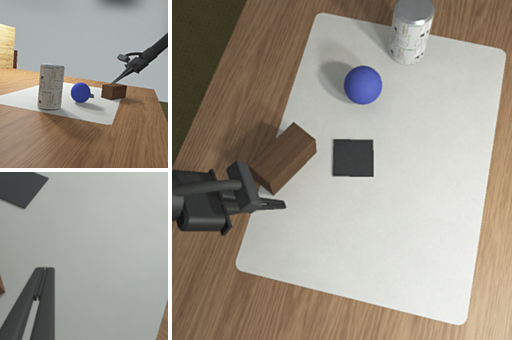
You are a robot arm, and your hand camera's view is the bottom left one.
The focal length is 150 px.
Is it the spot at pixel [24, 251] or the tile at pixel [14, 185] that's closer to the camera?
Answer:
the spot at pixel [24, 251]
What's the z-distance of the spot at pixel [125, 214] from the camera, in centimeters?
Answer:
21.1 cm
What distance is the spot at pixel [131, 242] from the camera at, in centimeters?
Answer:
19.2 cm
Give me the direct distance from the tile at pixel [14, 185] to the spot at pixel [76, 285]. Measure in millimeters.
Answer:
157 mm
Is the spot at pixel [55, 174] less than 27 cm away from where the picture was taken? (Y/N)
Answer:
Y
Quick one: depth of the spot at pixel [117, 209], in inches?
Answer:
8.3 in
